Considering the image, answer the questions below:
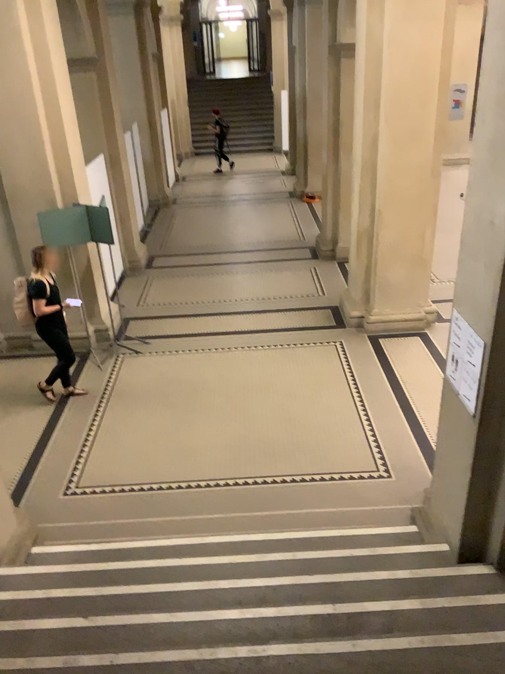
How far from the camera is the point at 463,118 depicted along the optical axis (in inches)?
111

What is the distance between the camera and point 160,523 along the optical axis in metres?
4.18

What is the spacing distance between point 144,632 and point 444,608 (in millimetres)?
1493

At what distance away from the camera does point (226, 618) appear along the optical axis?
9.15 ft

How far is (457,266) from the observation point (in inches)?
121

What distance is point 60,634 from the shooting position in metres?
2.70

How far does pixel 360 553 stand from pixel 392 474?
1.21 meters

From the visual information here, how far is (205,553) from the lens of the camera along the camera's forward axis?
11.8 ft

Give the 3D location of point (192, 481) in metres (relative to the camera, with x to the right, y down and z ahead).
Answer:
(-0.50, 1.27, 4.69)

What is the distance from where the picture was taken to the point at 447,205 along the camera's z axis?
3.03 m

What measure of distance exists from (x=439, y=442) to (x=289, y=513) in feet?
4.61

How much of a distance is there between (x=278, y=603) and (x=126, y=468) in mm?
2344

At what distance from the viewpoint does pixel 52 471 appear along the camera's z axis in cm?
488

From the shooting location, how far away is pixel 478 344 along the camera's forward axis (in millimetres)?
2943

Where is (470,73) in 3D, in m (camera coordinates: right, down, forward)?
(1.07, -1.24, 2.72)

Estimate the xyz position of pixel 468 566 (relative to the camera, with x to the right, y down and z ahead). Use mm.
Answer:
(1257, 1370, 3246)

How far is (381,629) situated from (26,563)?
2256 mm
